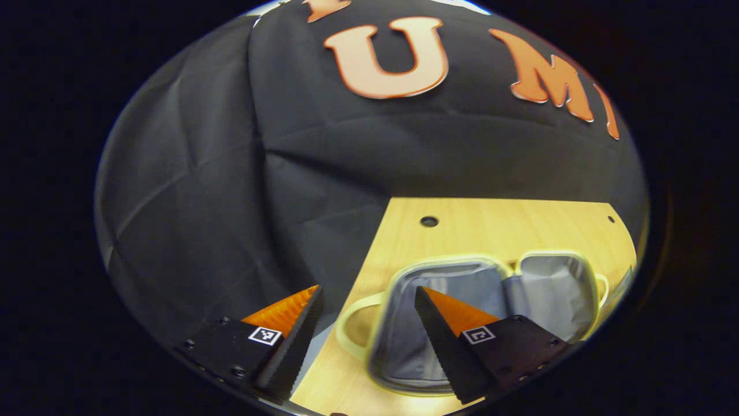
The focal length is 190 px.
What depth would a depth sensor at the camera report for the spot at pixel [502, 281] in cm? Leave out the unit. 24.5
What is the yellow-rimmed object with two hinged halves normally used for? Holding and carrying things
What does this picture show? A fisheye view of a two-fingered gripper over a light wooden table with an open, yellow-rimmed case on it, in front of a black cloth with orange letters.
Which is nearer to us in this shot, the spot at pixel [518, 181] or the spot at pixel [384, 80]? spot at pixel [384, 80]
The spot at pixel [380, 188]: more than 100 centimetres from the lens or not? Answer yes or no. no
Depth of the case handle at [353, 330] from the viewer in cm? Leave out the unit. 25.0
